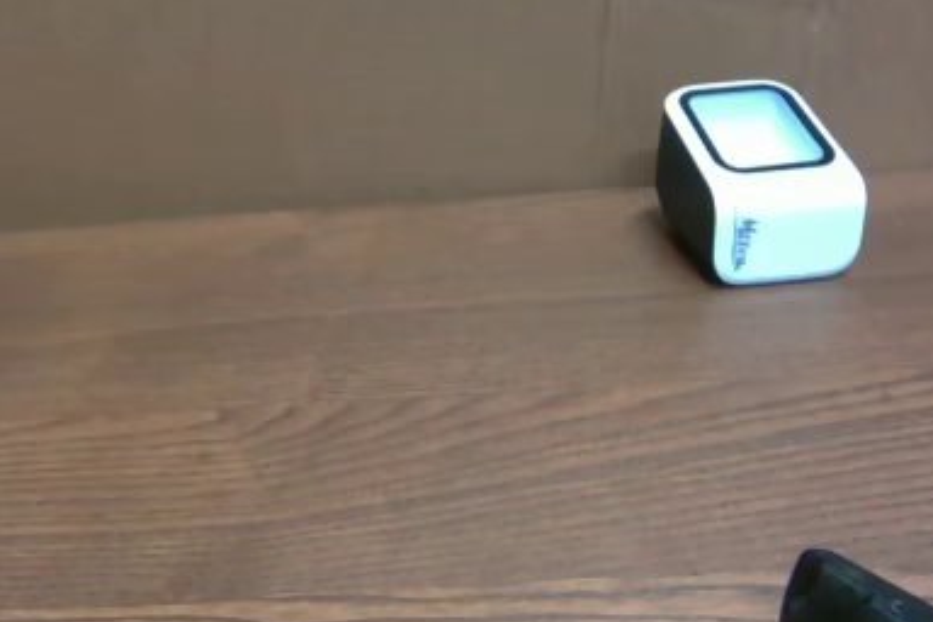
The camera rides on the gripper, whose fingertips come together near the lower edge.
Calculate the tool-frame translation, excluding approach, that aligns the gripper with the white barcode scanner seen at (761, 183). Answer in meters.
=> right: 0.237; down: 0.058
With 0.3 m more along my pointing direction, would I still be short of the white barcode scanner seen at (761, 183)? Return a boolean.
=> true
